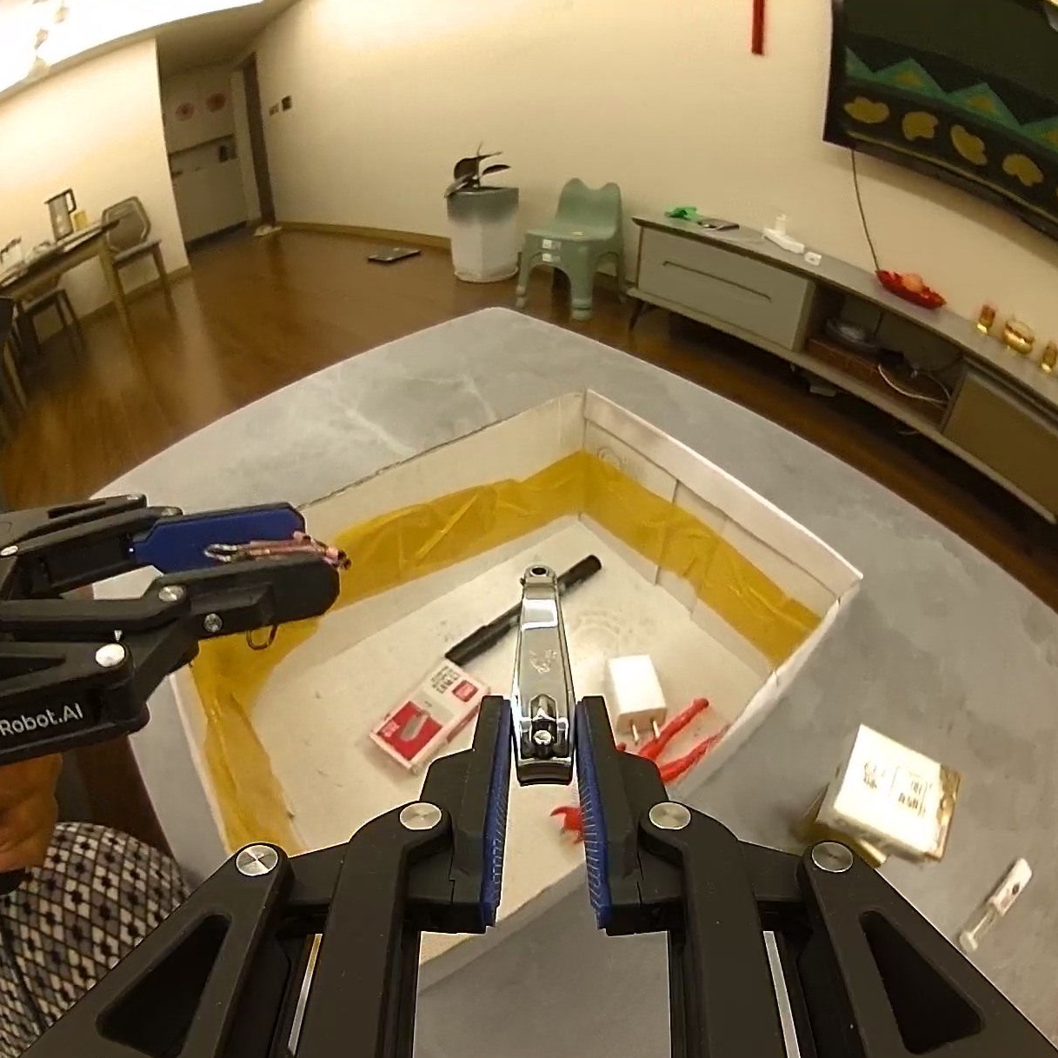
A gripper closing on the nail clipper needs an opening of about 1.4 centimeters.
